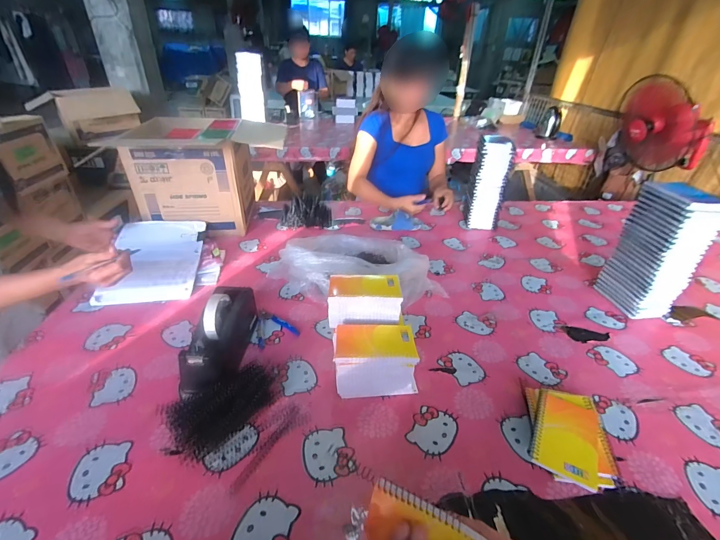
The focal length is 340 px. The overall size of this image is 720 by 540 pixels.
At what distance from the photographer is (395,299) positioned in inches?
23.86

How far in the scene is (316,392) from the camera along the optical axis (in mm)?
609

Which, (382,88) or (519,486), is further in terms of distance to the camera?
(382,88)

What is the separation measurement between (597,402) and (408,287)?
0.42 metres

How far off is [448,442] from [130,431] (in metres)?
0.50

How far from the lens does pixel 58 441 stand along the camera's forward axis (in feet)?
1.72

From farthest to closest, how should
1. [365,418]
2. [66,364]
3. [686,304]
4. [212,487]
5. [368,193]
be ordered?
[368,193] > [686,304] > [66,364] > [365,418] > [212,487]

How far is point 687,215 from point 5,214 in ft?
4.94

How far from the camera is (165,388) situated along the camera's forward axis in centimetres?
60.9

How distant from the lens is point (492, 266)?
1008 millimetres

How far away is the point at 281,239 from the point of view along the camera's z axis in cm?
110.8

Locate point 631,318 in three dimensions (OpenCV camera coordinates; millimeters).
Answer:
(663, 117, 837)

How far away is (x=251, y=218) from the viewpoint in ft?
3.96

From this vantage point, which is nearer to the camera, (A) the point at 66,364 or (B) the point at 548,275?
(A) the point at 66,364

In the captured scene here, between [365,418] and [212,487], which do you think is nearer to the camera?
[212,487]

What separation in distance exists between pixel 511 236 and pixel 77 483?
4.020 ft

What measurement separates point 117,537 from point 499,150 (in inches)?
47.71

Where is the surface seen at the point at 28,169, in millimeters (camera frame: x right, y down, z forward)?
(-1696, -513, 1755)

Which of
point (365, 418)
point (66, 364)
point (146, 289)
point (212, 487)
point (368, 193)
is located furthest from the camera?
point (368, 193)

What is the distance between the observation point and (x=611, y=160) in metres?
2.23

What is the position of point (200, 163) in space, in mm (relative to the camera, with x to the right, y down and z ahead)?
(-451, -301, 972)

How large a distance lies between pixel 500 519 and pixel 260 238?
0.93 meters

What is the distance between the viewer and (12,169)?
65.48 inches
